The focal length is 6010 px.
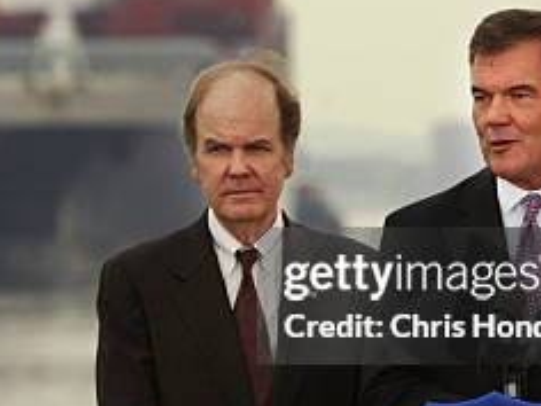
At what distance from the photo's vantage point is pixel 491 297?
703 cm

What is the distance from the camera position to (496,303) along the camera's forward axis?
23.1 ft

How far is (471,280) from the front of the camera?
7078 millimetres

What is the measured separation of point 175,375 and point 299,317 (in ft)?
0.76

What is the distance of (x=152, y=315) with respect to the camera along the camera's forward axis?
7465 millimetres

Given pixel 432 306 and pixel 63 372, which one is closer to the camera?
pixel 432 306

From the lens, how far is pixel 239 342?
293 inches

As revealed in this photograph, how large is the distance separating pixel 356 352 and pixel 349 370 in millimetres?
156

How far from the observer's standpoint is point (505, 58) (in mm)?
7103

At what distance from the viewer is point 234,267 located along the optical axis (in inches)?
296

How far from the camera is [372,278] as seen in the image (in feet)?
23.5

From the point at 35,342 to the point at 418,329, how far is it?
56.6m

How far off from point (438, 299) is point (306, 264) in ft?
0.68

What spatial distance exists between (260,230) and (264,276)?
6 cm

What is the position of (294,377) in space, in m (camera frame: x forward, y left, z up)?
(7.38, -0.03, -0.21)

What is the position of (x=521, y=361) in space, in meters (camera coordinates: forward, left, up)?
(7.05, -0.29, -0.19)

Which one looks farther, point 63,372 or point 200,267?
point 63,372

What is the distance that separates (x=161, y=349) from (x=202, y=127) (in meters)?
0.33

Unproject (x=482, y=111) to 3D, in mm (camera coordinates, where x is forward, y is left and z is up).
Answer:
(7143, -252, 109)

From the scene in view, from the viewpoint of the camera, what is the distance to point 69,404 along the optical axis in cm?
4743

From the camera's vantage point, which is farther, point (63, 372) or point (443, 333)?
point (63, 372)
